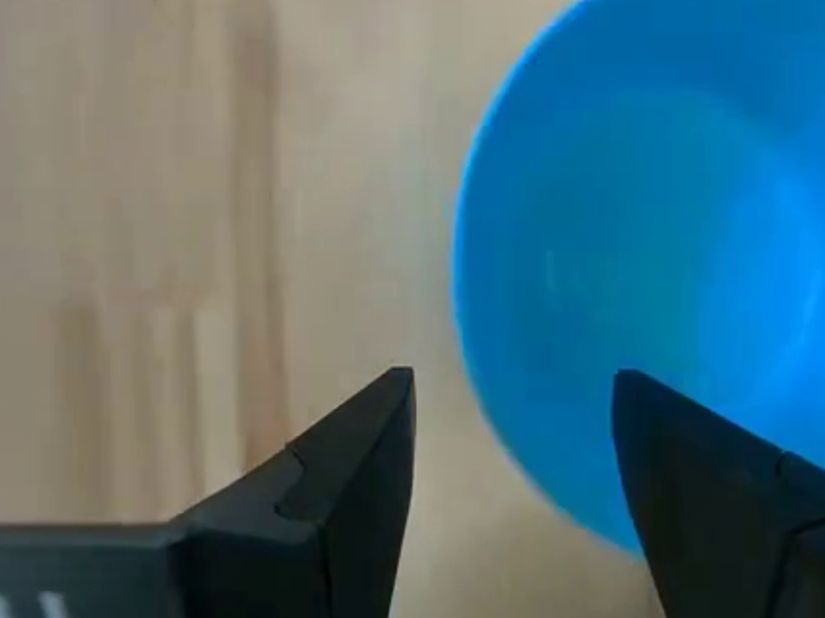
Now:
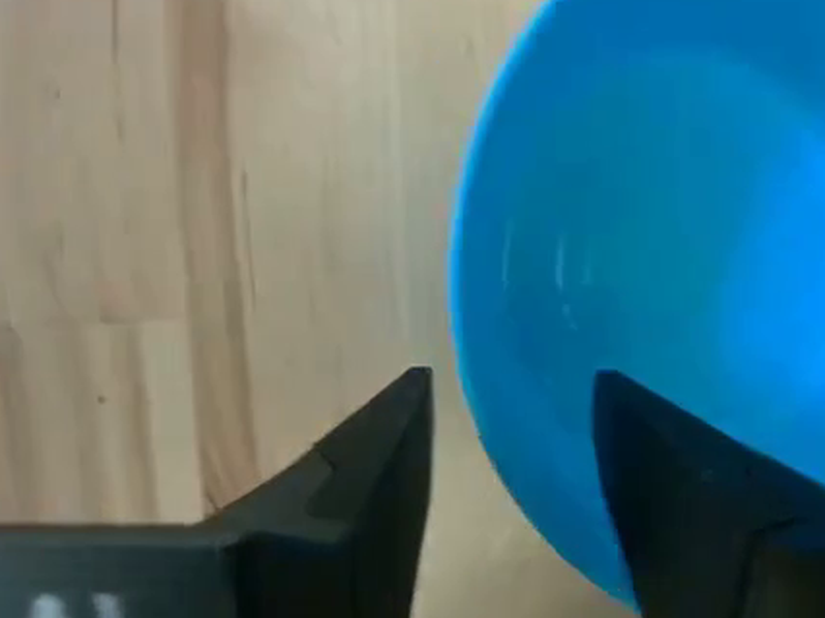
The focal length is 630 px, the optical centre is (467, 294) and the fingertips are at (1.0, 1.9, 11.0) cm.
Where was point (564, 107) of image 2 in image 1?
[556, 133]
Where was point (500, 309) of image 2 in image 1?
[499, 303]
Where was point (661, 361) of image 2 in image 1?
[644, 351]
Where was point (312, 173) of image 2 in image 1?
[341, 184]
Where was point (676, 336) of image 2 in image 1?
[658, 331]
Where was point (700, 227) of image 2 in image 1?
[677, 239]
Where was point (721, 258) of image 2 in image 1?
[696, 266]
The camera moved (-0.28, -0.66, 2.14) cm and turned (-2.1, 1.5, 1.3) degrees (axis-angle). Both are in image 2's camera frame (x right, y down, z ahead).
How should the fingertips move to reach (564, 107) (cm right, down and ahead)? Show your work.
Same point in image 1: (556, 133)
Lens distortion: small
Without the rotation = (556, 133) rotated by (2.1, -1.5, -1.3) degrees = (536, 107)
Shift in x = 536 - 564 = -28 px
Pixels from centre = 536 - 467 = 69 px
Depth = (focal length · move right - pixels from centre · move ahead) / shift = (630 · (-0.28) - 69 · 2.14) / (-28) = (-176.4 - 147.66) / (-28) = -324.06 / (-28) = 11.6 cm
Right of the camera = (x - centre x) · depth / focal length = (564 - 467) · 11.6 / 630 = 1.8 cm
Down from the camera = (y - centre y) · depth / focal length = (107 - 294) · 11.6 / 630 = -3.4 cm
Offset = (right, down, depth) - fingertips = (1.8, -3.4, 11.6) - (1.0, 1.9, 11.0) = (0.8, -5.3, 0.6) cm
Would the fingertips close on that exact spot? no
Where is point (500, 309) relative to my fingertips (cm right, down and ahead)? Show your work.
Same point in image 1: (499, 303)
Lens distortion: small
Without the rotation = (499, 303) rotated by (2.1, -1.5, -1.3) degrees = (482, 279)
Shift in y = 279 - 309 = -30 px
Pixels from centre = 279 - 294 = -15 px
Depth = (focal length · move down - pixels from centre · move ahead) / shift = (630 · (-0.66) - (-15) · 2.14) / (-30) = (-415.8 - (-32.1)) / (-30) = -383.7 / (-30) = 12.8 cm
Right of the camera = (x - centre x) · depth / focal length = (500 - 467) · 12.8 / 630 = 0.7 cm
Down from the camera = (y - centre y) · depth / focal length = (309 - 294) · 12.8 / 630 = 0.3 cm
Offset = (right, down, depth) - fingertips = (0.7, 0.3, 12.8) - (1.0, 1.9, 11.0) = (-0.3, -1.6, 1.8) cm
Would the fingertips close on that exact spot? no
